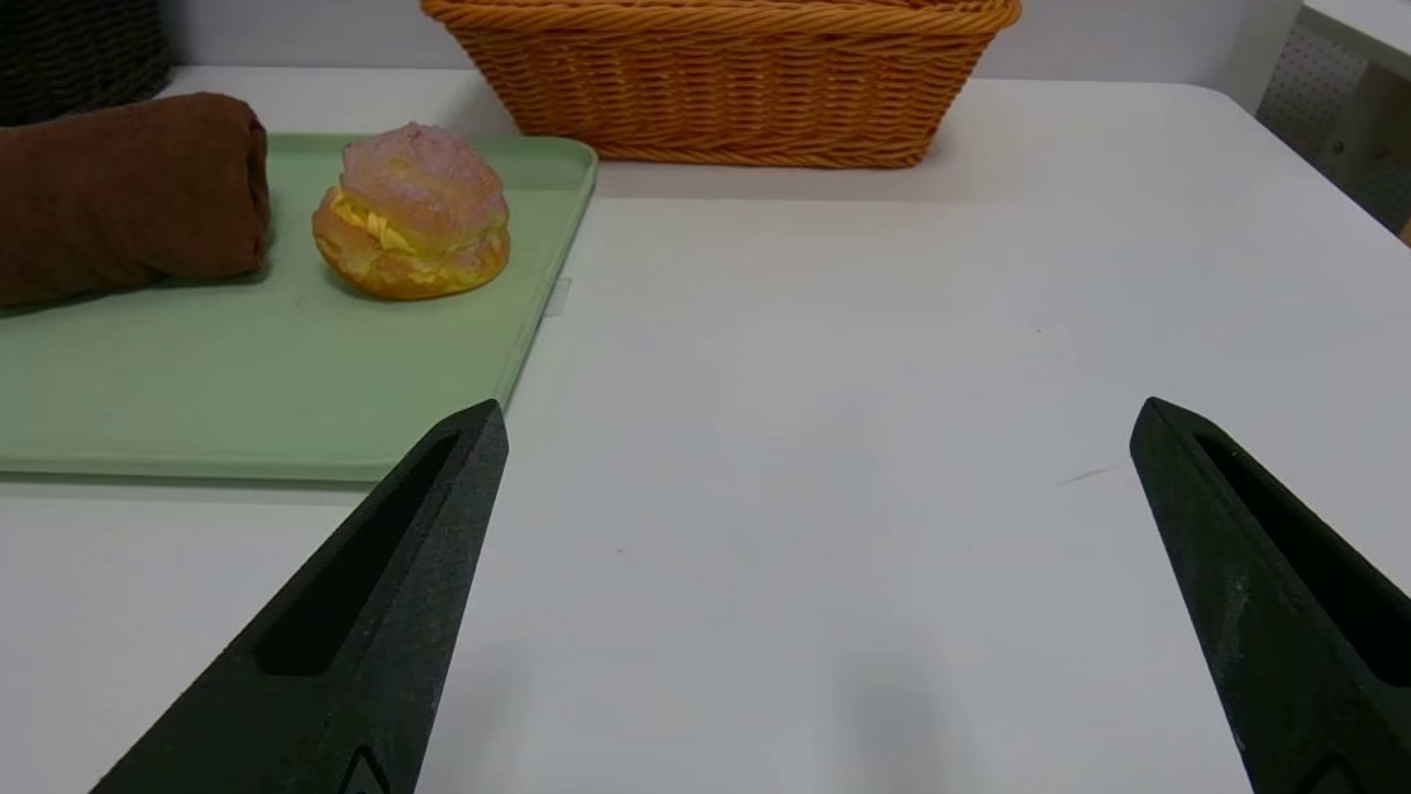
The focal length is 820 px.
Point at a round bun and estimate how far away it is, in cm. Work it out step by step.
Position in the image: (410, 219)
Edges: (315, 239), (501, 189)
Size in pixels = sqrt((501 - 315)^2 + (239 - 189)^2) = 193 px
Physical size ≈ 7.6 cm
Distance = focal length * physical size / size in pixels = 820 * 7.6 / 193 = 32.3 cm
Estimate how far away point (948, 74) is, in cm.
40.0
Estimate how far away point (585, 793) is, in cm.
18.8
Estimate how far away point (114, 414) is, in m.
0.284
